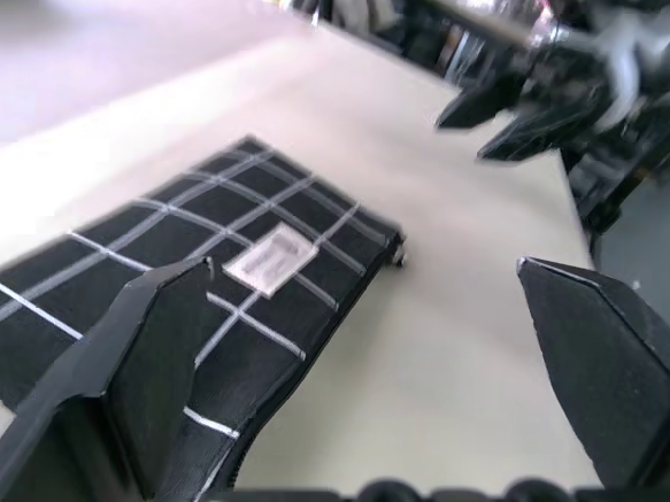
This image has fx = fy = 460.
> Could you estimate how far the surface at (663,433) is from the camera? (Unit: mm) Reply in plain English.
From the viewpoint of this photo, the surface at (663,433) is 61mm away.
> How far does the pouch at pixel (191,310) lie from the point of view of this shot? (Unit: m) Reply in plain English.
The z-distance from the camera to the pouch at pixel (191,310) is 0.089m.
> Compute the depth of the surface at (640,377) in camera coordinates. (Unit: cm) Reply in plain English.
Measured from the camera, the surface at (640,377) is 6.5cm away.
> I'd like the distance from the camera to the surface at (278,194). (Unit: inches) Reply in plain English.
In camera coordinates, the surface at (278,194) has a depth of 10.9in.
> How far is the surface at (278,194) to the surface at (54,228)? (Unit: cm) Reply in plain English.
The surface at (54,228) lies at a distance from the surface at (278,194) of about 12.1cm.
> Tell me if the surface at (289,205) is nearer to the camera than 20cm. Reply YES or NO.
NO
